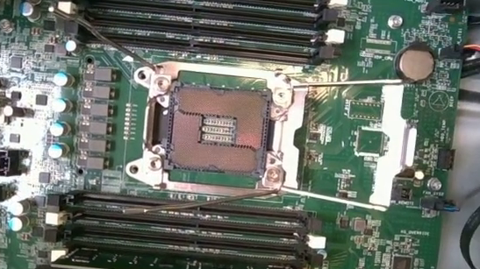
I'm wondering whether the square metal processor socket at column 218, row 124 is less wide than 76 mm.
yes
